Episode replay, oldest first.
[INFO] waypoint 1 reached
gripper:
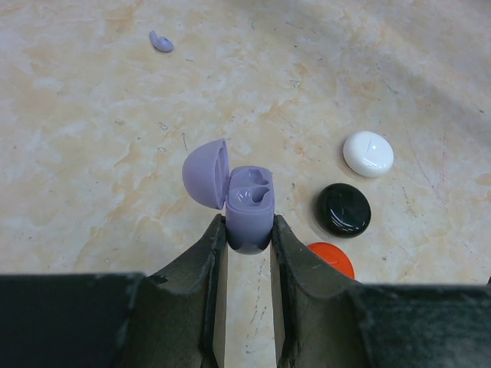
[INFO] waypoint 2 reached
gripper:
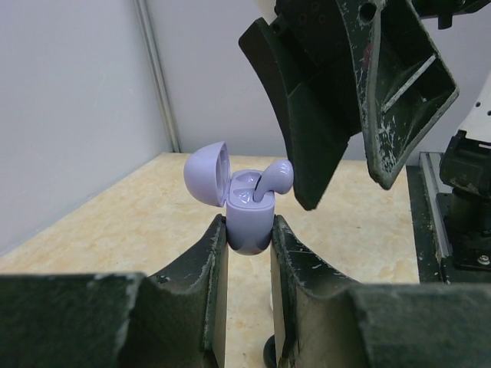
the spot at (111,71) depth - 759 mm
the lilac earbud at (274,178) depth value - 125 mm
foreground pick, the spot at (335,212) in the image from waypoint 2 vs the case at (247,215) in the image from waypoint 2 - the case at (247,215) in the image from waypoint 2
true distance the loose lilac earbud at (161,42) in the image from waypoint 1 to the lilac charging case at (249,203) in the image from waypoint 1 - 264 mm
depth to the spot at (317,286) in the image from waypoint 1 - 66 mm
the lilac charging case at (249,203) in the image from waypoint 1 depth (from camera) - 119 mm
